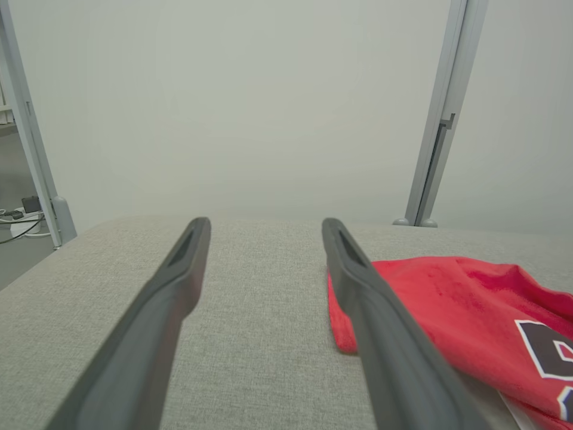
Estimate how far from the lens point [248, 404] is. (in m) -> Estimated at 0.204 metres.
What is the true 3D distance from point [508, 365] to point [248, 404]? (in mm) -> Looks like 177 millimetres.
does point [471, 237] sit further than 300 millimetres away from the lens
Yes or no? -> Yes
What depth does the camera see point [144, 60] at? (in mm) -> The camera is 629 millimetres from point [144, 60].
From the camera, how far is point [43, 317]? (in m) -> The depth is 0.271 metres.
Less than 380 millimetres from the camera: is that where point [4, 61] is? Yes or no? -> No
